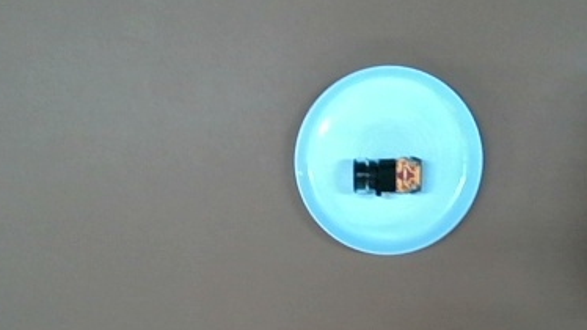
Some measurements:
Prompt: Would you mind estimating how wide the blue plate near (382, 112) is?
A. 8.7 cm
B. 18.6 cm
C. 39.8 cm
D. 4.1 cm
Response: B.

